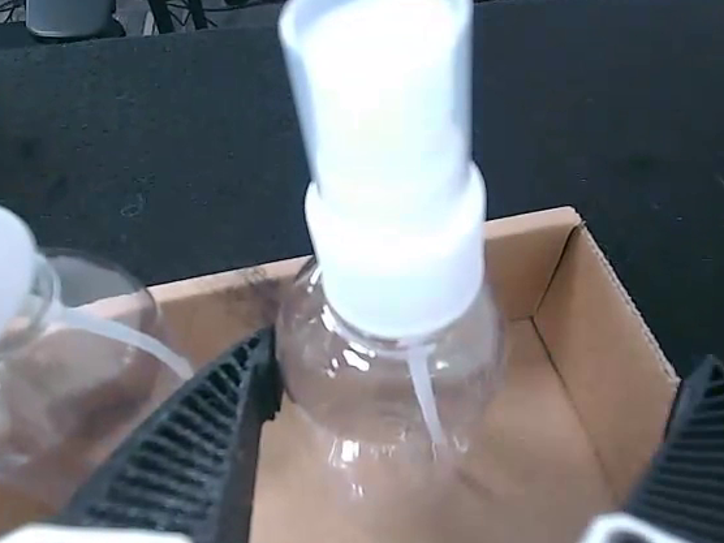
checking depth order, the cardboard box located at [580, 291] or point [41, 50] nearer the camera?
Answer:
cardboard box located at [580, 291]
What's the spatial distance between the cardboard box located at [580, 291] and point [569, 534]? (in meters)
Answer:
0.064
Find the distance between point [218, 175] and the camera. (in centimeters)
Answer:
21.6
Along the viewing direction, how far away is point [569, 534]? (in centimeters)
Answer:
15.7
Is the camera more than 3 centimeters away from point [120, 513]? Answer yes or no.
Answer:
yes
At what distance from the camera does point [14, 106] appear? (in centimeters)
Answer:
23.7
